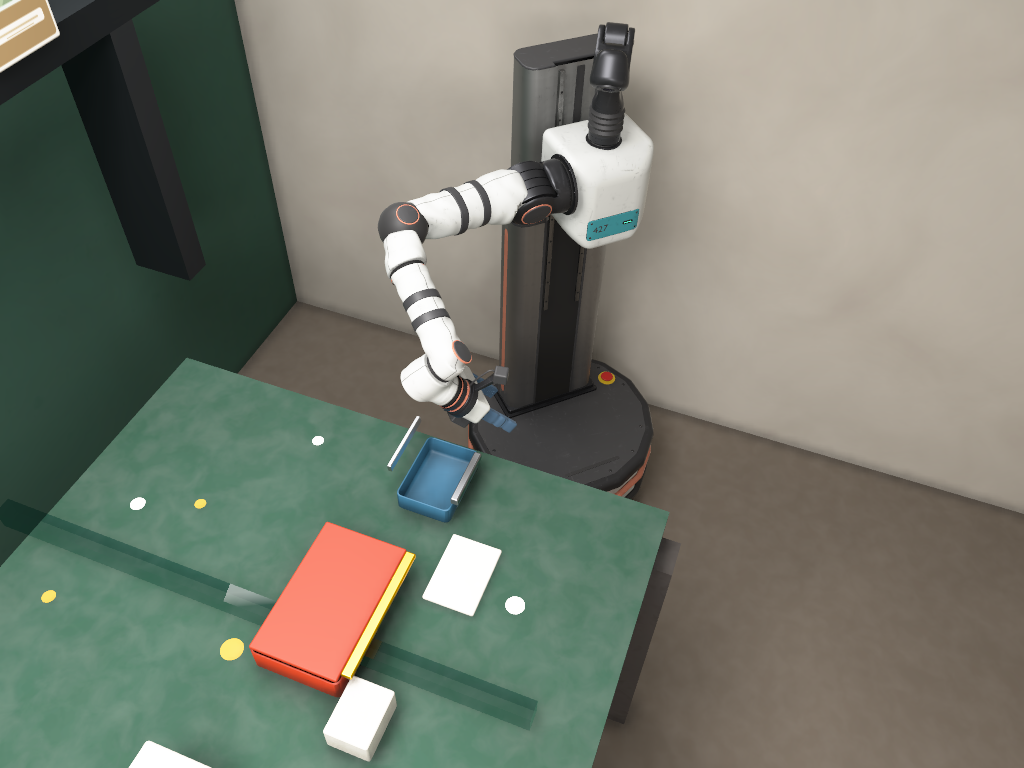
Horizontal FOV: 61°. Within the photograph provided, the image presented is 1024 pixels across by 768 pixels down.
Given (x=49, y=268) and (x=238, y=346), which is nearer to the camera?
(x=49, y=268)

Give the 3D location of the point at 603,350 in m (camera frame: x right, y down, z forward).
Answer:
(0.274, -0.100, 2.594)

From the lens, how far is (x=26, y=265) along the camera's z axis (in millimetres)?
1807

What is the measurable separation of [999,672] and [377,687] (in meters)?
1.665

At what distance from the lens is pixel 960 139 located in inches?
70.60

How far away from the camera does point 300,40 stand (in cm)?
221.0

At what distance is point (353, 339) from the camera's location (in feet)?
9.312

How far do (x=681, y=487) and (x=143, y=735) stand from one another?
160.7cm

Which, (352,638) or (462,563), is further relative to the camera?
(462,563)

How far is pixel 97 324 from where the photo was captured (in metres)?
2.059

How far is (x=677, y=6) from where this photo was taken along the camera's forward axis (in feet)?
5.944

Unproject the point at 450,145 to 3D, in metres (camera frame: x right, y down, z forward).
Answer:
(-0.161, -0.625, 2.271)

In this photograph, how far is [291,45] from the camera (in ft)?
7.320

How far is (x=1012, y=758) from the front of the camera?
6.517 feet

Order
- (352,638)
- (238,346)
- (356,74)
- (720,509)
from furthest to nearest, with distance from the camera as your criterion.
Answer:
1. (238,346)
2. (720,509)
3. (356,74)
4. (352,638)

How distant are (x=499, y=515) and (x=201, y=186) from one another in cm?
133.9

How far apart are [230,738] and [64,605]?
36.9 centimetres

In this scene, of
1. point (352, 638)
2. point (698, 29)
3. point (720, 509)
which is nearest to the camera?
point (352, 638)

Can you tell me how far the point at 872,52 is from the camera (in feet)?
5.698

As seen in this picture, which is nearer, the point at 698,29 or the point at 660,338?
the point at 698,29

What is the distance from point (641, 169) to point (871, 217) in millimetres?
671

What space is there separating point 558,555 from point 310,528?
0.427m

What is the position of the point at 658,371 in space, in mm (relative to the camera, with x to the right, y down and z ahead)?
(435, -37, 2572)
